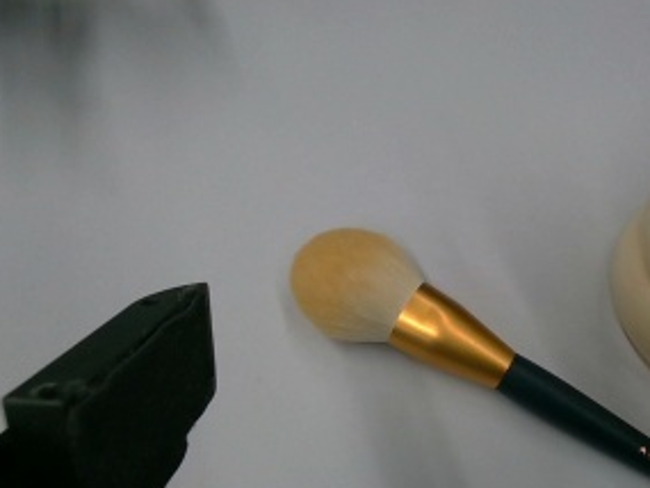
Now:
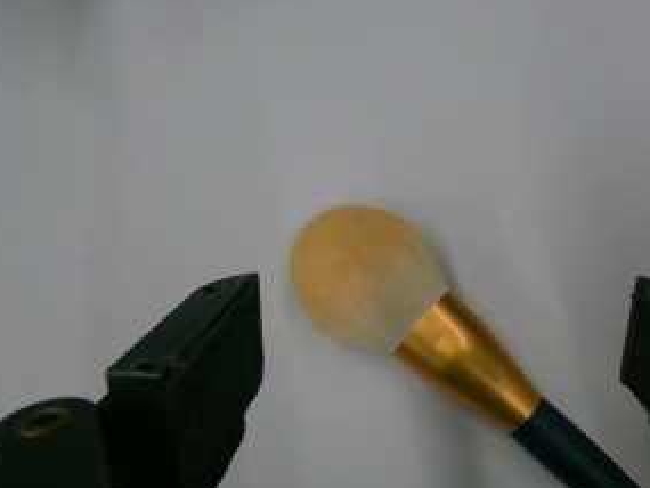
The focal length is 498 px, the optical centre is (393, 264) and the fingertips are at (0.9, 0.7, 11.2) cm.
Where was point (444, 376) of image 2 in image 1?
[432, 348]
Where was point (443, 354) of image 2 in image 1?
[429, 331]
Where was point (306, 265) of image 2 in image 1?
[304, 278]
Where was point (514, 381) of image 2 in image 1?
[490, 343]
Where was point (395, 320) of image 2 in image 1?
[384, 309]
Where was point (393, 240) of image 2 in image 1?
[372, 252]
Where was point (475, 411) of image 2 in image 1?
[462, 373]
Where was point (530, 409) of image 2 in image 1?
[507, 363]
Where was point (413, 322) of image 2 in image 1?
[399, 310]
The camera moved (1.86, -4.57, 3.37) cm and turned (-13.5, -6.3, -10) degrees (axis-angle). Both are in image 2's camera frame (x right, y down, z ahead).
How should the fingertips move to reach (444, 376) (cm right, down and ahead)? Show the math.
In image 1: (432, 348)
Lens distortion: small
Corrected for the turn = (432, 348) rotated by (13.5, 6.3, 10) degrees = (482, 241)
Shift in y = 241 − 376 = -135 px
Pixels from centre = 241 − 264 = -23 px
Depth = (focal length × move down − pixels from centre × move ahead) / shift = (498 × (-4.57) − (-23) × 3.37) / (-135) = (-2275.86 − (-77.51)) / (-135) = -2198.35 / (-135) = 16.3 cm
Right of the camera = (x − centre x) × depth / focal length = (444 − 393) × 16.3 / 498 = 1.7 cm
Down from the camera = (y − centre y) × depth / focal length = (376 − 264) × 16.3 / 498 = 3.7 cm
Offset = (right, down, depth) − fingertips = (1.7, 3.7, 16.3) − (0.9, 0.7, 11.2) = (0.8, 3.0, 5.1) cm
Between the fingers? no
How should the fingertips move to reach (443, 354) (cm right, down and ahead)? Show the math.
In image 1: (429, 331)
Lens distortion: small
Corrected for the turn = (429, 331) rotated by (13.5, 6.3, 10) degrees = (482, 224)
Shift in y = 224 − 354 = -130 px
Pixels from centre = 224 − 264 = -40 px
Depth = (focal length × move down − pixels from centre × move ahead) / shift = (498 × (-4.57) − (-40) × 3.37) / (-130) = (-2275.86 − (-134.8)) / (-130) = -2141.06 / (-130) = 16.5 cm
Right of the camera = (x − centre x) × depth / focal length = (443 − 393) × 16.5 / 498 = 1.7 cm
Down from the camera = (y − centre y) × depth / focal length = (354 − 264) × 16.5 / 498 = 3.0 cm
Offset = (right, down, depth) − fingertips = (1.7, 3.0, 16.5) − (0.9, 0.7, 11.2) = (0.8, 2.3, 5.3) cm
Between the fingers? no
